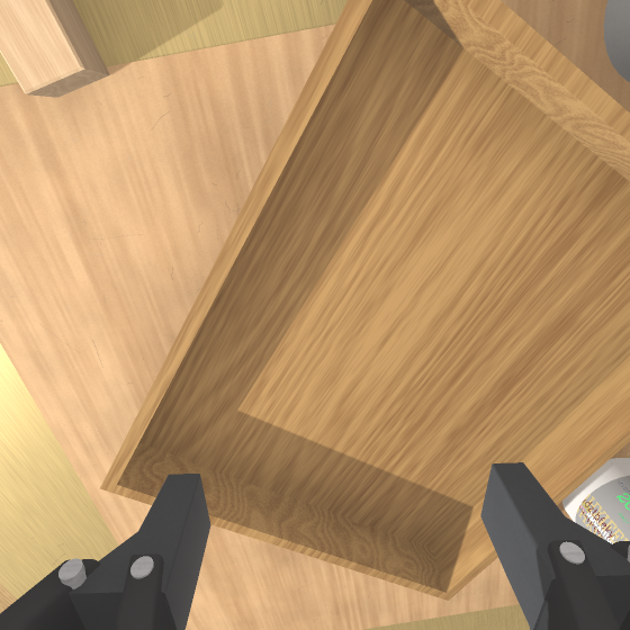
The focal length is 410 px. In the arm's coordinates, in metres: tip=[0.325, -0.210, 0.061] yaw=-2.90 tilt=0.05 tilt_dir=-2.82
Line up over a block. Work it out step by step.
Block: at (48, 46)
Going straight down, the gripper lands at: (318, 321)
Offset right in the picture ≈ -0.091 m
Offset up in the picture ≈ 0.123 m
Picture right, in the arm's axes = (cos(yaw), sin(yaw)) = (cos(-2.90), sin(-2.90)) = (-0.971, -0.239)
Picture up, in the arm's axes = (-sin(yaw), cos(yaw)) = (0.239, -0.971)
Move = offset right × picture right + offset up × picture up = -0.091 × (-0.971, -0.239) + 0.123 × (0.239, -0.971) = (0.118, -0.098) m
Goal = tip + move = (0.325, -0.210) + (0.118, -0.098) = (0.443, -0.308) m
Length of the move = √(0.118² + (-0.098)²) = 0.153 m
Lined up before the move (within 0.02 m)? 0.153 ≥ 0.02, so no
